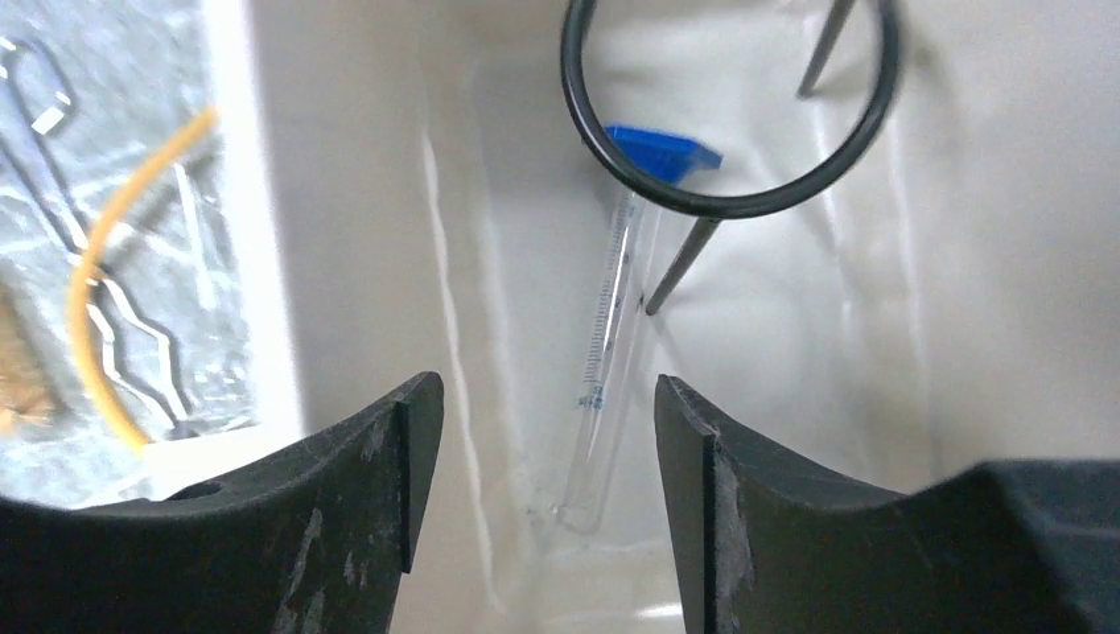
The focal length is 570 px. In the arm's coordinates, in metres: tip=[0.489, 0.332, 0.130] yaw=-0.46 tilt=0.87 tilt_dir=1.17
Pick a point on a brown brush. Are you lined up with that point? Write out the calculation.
Brown brush: at (29, 403)
Spot straight below the gripper: (578, 353)
Offset right in the image ≈ -0.272 m
Offset up in the image ≈ -0.026 m
Image right, in the arm's axes = (cos(yaw), sin(yaw)) = (cos(-0.46), sin(-0.46)) = (0.896, -0.444)
Image up, in the arm's axes = (-sin(yaw), cos(yaw)) = (0.444, 0.896)
Move = offset right × image right + offset up × image up = -0.272 × (0.896, -0.444) + (-0.026) × (0.444, 0.896) = (-0.255, 0.097) m
Goal = tip + move = (0.489, 0.332) + (-0.255, 0.097) = (0.234, 0.429) m
Length of the move = √((-0.255)² + 0.097²) = 0.273 m
Lined up (within 0.02 m)? 0.273 ≥ 0.02, so no
